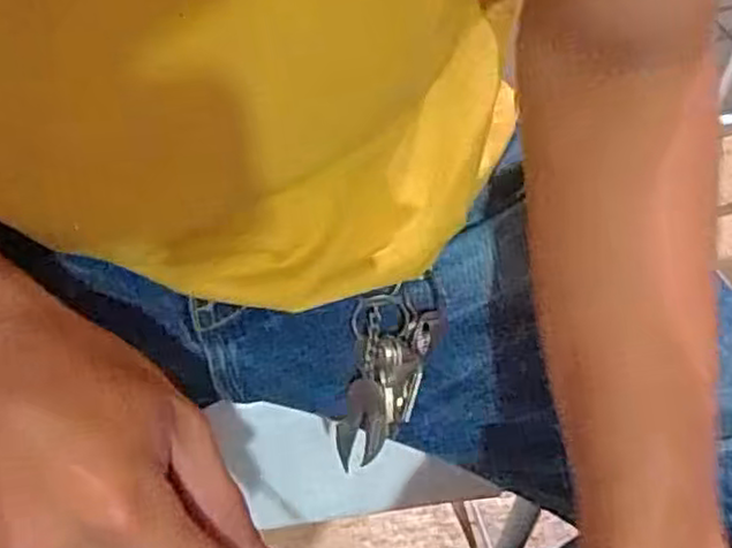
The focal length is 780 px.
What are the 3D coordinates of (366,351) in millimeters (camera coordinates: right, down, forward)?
(0, 38, 381)

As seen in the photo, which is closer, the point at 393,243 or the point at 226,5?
the point at 226,5

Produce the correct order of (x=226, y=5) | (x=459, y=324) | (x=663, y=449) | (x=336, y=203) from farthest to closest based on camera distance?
(x=459, y=324) > (x=336, y=203) > (x=663, y=449) > (x=226, y=5)

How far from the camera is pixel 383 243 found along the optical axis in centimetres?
35.4

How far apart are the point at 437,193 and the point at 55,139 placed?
16.9 centimetres

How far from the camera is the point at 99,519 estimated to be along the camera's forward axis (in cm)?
22.9

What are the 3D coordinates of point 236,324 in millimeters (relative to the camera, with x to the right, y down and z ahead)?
(-61, 24, 369)

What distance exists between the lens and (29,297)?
273 mm

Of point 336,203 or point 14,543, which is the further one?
point 336,203

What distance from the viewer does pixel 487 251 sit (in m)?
0.380

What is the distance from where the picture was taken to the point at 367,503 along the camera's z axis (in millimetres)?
466

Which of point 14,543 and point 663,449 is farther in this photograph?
point 663,449

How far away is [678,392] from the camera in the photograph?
28.0 cm

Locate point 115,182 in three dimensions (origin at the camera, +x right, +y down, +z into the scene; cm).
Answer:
(-8.8, -3.2, 27.7)

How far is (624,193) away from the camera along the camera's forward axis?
0.298 meters

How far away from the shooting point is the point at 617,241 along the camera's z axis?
11.73 inches

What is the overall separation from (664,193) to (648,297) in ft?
0.131

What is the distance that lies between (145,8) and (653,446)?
0.722 ft

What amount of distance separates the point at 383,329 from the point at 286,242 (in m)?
0.073

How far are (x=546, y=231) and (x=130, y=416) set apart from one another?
176 millimetres

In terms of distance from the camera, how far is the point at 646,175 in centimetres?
29.6

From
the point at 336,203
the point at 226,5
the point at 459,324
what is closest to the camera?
the point at 226,5

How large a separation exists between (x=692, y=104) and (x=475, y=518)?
0.644 metres
